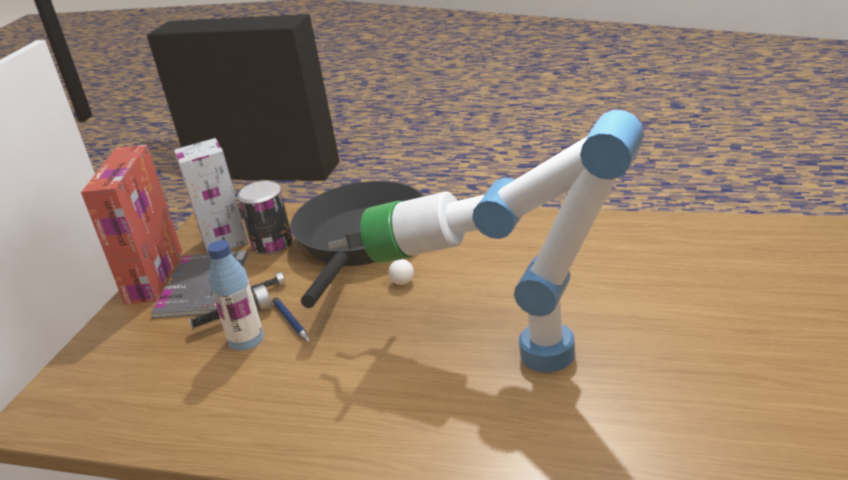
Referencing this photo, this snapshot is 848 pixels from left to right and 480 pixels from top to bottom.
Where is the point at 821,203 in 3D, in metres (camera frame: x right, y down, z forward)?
(1.362, -0.125, 2.929)

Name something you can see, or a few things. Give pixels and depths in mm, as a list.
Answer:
- ball [401, 272]: 1329 mm
- can [265, 217]: 1447 mm

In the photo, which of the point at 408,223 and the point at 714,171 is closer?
the point at 408,223

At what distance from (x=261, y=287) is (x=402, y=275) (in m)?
0.220

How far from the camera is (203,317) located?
4.283ft

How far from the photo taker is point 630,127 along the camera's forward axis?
936 mm

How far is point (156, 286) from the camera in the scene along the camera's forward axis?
1414 millimetres

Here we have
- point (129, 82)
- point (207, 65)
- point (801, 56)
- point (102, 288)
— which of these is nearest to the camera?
point (102, 288)

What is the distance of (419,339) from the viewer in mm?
1228

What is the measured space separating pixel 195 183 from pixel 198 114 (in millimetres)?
2245

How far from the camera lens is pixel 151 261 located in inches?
55.26

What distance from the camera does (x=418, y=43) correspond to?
4.952 meters

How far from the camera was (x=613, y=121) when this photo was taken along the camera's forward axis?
3.075 feet

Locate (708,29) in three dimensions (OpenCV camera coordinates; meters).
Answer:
(1.503, -1.112, 4.516)

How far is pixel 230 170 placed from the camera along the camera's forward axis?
368.6 cm

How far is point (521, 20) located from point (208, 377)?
4.218 m

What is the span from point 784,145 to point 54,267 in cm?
272.0

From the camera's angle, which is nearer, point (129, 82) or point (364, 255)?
point (364, 255)
